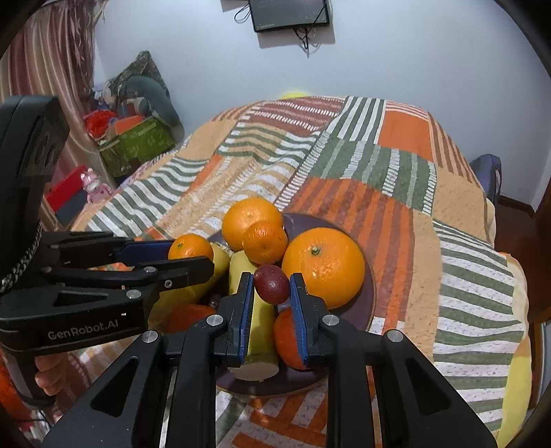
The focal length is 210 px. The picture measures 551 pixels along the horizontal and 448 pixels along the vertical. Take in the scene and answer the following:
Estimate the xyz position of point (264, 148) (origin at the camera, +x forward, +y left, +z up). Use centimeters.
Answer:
(37.5, 0.9, 14.8)

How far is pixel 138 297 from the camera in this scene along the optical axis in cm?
7.2

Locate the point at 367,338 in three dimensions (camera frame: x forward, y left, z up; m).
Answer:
(0.069, -0.038, -0.043)

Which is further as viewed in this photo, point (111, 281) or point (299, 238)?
point (299, 238)

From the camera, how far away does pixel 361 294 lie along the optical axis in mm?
162

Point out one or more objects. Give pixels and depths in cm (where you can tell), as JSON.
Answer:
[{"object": "screen", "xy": [289, 13]}, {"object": "plate", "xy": [370, 303], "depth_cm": 15.1}, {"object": "dark red plum", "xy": [271, 283], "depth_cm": 11.4}]

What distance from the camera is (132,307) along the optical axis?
66 mm

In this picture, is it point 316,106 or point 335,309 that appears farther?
point 316,106

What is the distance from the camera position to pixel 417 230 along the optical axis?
21.6 centimetres

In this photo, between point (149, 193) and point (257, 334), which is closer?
point (257, 334)

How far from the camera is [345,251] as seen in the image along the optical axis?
5.82 inches

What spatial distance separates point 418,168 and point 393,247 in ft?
0.571

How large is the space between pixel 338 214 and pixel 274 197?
0.299 ft

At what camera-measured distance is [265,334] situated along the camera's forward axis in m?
0.137

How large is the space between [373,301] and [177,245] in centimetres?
15.8

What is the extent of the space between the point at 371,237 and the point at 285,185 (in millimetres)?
144

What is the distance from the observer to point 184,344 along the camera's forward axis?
6.3cm

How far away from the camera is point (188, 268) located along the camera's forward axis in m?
0.124
